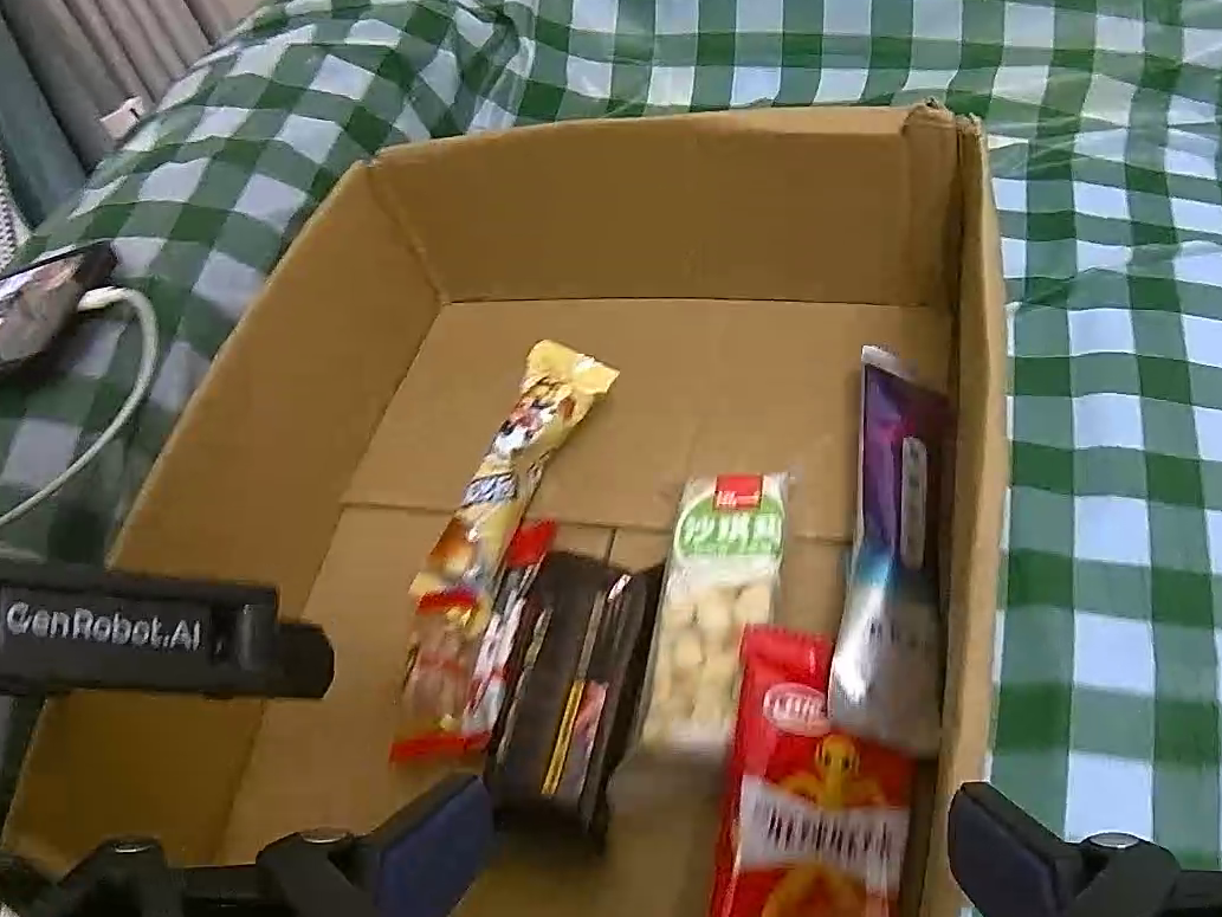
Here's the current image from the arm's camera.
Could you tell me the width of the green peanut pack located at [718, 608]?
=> Width-wise, the green peanut pack located at [718, 608] comes in at 3.6 centimeters.
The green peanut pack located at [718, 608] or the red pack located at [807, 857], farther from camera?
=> Looking at the green peanut pack located at [718, 608] and the red pack located at [807, 857], the one further back is the green peanut pack.
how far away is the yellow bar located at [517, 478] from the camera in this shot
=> The depth of the yellow bar located at [517, 478] is 33.7 centimeters.
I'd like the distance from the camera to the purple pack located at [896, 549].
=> The distance from the camera to the purple pack located at [896, 549] is 28.5 centimeters.
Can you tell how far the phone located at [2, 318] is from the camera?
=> The camera sees the phone located at [2, 318] at a depth of 29.8 centimeters.
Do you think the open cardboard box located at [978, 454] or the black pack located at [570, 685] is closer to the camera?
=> Of the open cardboard box located at [978, 454] and the black pack located at [570, 685], the camera is closer to the open cardboard box.
